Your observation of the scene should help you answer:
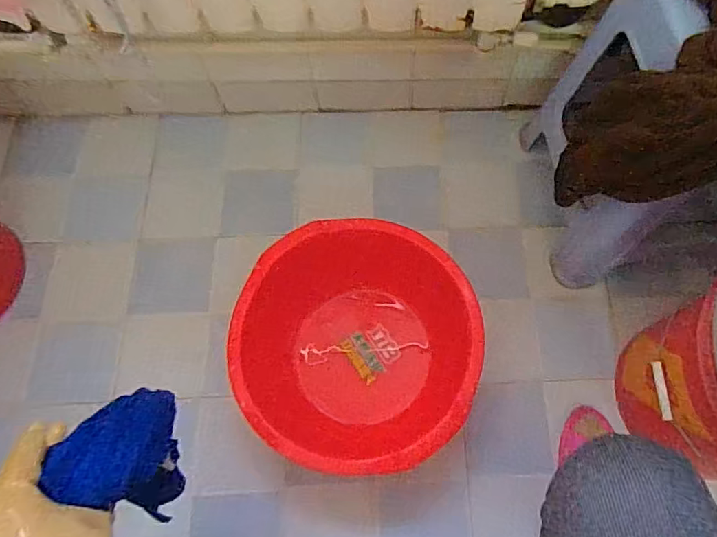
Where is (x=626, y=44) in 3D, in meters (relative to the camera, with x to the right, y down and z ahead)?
(0.381, -0.318, 0.659)

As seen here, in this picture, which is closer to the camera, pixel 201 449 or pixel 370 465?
pixel 370 465

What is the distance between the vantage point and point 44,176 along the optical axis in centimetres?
115.4

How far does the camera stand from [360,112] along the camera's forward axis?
3.602 feet

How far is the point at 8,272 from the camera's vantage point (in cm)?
103.9

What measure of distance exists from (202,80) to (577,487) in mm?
992

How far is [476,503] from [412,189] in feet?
1.981

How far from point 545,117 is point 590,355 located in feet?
1.523

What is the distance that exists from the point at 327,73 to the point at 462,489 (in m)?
0.846

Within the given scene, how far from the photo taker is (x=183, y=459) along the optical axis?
0.883m

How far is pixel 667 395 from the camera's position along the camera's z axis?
26.30 inches

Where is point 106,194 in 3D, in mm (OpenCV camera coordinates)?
(-547, -167, 1184)

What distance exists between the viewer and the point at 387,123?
3.553 feet

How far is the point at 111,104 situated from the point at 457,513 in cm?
106.7

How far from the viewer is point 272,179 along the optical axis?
109.5 cm

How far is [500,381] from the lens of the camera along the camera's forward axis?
0.893m

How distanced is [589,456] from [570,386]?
48.5 centimetres

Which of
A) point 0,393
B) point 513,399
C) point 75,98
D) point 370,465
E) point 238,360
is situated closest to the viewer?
point 370,465

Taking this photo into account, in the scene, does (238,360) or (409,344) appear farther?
(409,344)

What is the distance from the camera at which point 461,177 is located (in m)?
1.048

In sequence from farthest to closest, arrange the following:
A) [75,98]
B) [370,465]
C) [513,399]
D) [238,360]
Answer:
[75,98], [513,399], [238,360], [370,465]

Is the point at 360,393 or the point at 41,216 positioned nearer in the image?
the point at 360,393

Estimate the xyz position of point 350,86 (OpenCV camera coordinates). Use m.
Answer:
(-0.013, -0.393, 1.071)
